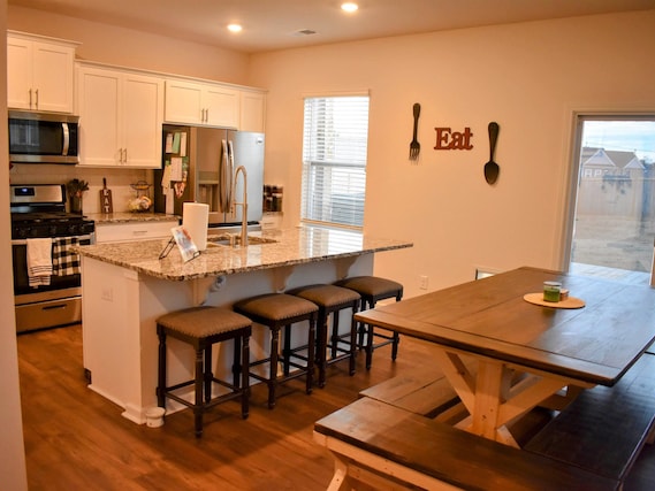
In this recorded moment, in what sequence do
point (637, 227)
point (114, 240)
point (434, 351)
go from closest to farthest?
point (434, 351)
point (637, 227)
point (114, 240)

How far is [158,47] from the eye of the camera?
19.1ft

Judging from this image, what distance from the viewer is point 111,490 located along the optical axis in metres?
2.53

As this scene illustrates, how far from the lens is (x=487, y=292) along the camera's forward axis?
2.87 m

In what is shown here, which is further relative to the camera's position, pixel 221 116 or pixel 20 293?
pixel 221 116

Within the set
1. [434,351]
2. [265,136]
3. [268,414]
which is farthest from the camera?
[265,136]

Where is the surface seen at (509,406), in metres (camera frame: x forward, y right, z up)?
(2.19, 0.70, -0.62)

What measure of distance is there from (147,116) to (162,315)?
2.86 meters

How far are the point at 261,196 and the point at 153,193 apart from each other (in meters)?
1.10

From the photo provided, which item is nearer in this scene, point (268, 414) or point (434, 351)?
point (434, 351)

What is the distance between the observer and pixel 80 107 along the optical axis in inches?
193

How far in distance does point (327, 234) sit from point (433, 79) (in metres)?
1.77

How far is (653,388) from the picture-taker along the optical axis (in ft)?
9.34

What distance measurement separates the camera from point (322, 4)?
14.2 ft

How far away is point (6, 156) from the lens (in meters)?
2.03

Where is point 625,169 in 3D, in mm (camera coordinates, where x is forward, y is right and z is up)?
(4296, 2259, 576)

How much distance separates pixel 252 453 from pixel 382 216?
10.4 ft

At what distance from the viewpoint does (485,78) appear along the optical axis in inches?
190

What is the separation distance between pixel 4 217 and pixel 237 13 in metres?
3.27

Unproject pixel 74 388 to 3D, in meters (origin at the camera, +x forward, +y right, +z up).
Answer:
(3.55, -1.55, -0.87)

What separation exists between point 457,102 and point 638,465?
3197 mm

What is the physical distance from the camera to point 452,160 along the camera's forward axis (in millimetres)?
5081

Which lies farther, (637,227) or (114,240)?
(114,240)
